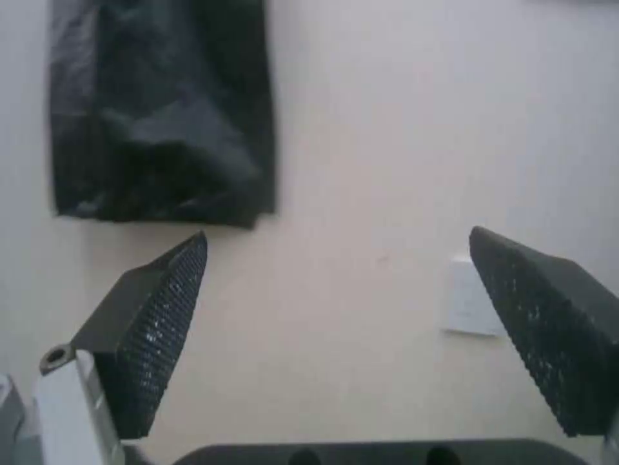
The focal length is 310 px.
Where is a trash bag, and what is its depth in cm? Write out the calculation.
Location: (162, 104)
Endpoints: (49, 113), (272, 113)
Span in pixels = 272 − 49 = 223 px
True span ≈ 28.3 cm
Distance = focal length × true span ÷ span in pixels = 310 × 28.3 ÷ 223 = 39.3 cm
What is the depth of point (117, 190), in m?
0.409
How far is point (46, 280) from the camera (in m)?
0.523
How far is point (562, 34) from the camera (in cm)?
40.8
